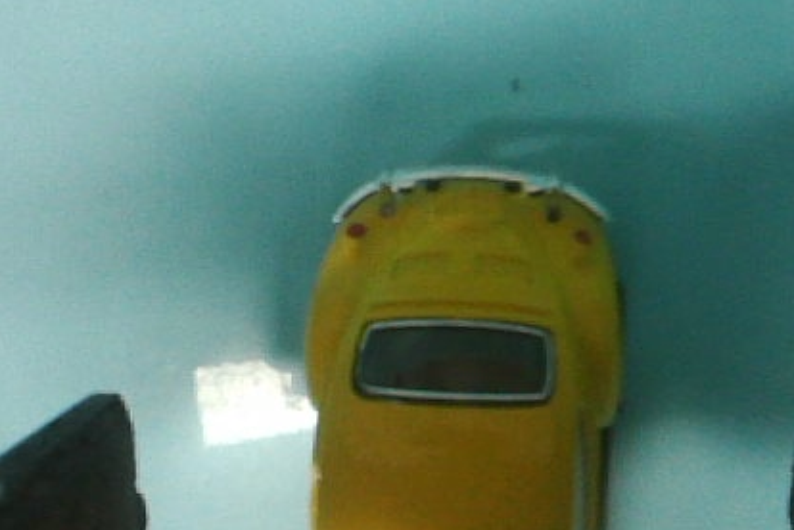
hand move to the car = right by 0.1 cm, up by 1.9 cm and forward by 0.5 cm
